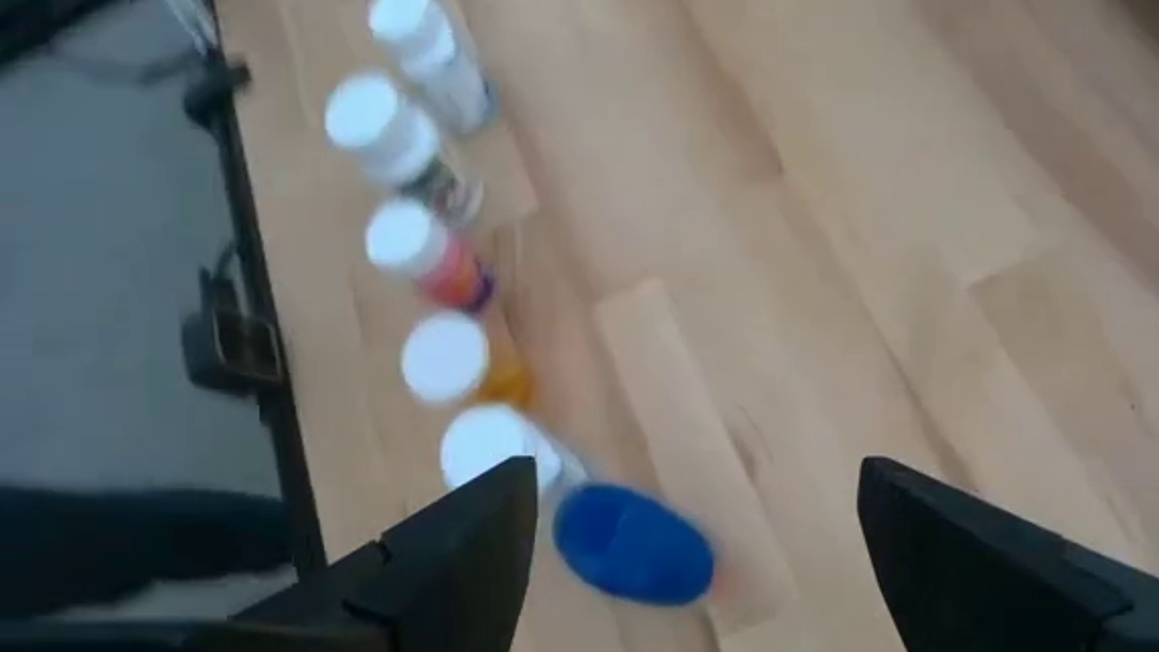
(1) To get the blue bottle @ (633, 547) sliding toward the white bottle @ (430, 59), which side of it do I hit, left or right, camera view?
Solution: right
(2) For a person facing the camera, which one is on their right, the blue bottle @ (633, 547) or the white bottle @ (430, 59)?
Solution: the white bottle
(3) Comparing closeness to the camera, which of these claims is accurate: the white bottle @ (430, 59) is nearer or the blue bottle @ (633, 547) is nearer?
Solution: the blue bottle is nearer
